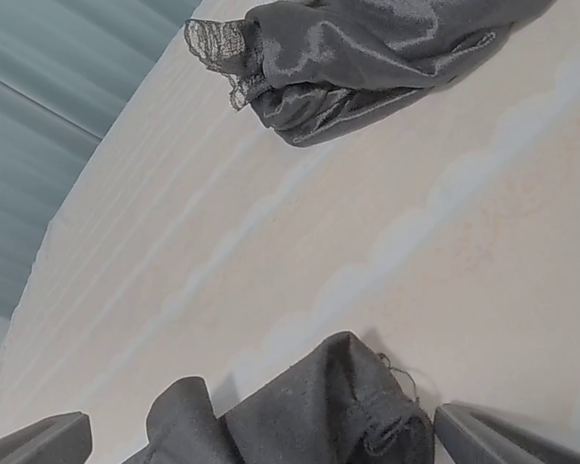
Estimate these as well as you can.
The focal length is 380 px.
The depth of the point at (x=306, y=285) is 0.154 m.
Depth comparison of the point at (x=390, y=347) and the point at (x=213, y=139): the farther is the point at (x=213, y=139).
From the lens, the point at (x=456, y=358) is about 0.098 m away.
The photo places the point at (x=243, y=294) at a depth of 0.182 m.
